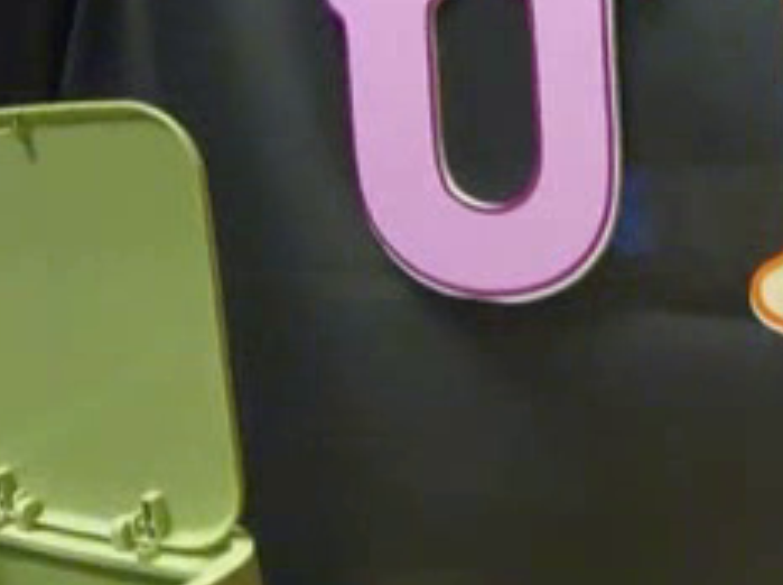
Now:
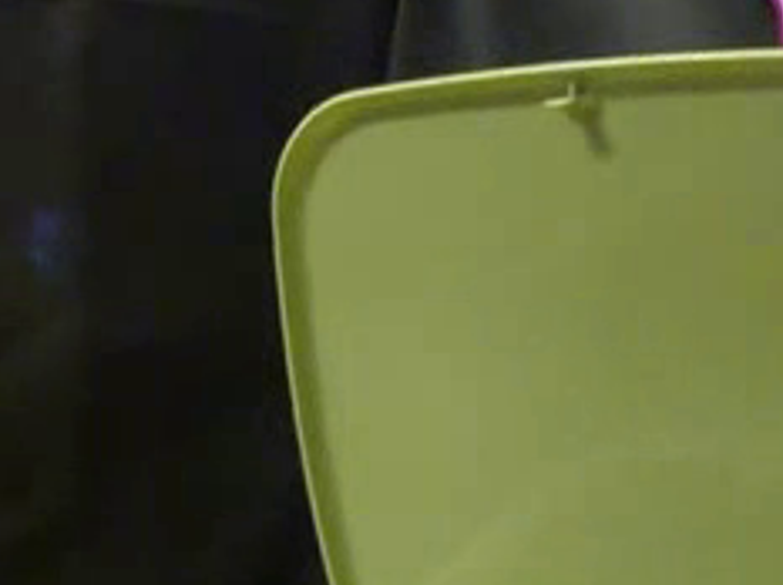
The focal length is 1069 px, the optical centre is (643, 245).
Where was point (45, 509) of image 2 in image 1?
out of view
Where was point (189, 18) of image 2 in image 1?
out of view
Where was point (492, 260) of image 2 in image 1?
out of view
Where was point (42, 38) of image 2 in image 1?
out of view
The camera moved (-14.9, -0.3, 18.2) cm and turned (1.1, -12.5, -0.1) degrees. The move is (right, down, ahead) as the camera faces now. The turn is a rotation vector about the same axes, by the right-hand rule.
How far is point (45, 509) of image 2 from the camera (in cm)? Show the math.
In image 1: out of view, so can't triangulate
Estimated depth ≈ 61.4 cm
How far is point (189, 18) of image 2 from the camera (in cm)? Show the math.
In image 1: out of view, so can't triangulate
Estimated depth ≈ 70.4 cm
